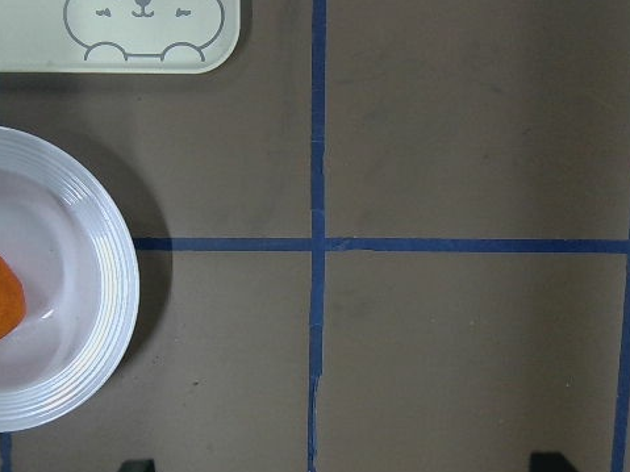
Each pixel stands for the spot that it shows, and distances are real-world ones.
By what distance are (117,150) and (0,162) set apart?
0.261 ft

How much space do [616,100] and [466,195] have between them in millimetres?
128

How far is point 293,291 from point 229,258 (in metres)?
0.055

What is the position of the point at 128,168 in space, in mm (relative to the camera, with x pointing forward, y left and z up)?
(450, 139, 50)

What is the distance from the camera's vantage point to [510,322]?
0.467 meters

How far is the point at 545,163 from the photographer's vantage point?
0.455 metres

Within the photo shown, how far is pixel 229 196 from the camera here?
1.487 ft

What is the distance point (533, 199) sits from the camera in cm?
45.7

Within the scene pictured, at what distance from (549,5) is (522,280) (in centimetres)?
20.1

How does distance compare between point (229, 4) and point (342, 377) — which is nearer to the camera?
point (229, 4)

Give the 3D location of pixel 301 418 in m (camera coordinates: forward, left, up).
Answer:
(0.471, 0.010, -0.142)

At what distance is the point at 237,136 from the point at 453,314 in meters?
0.211

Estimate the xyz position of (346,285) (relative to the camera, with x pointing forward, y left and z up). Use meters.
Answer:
(0.462, -0.024, -0.038)

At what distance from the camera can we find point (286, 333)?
0.464 m

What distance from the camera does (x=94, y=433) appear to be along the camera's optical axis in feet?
1.540

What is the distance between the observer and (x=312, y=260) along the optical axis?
0.459m

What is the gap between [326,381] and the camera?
0.468 metres

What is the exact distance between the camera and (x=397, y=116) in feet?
1.475

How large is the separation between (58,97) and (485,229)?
1.087 feet
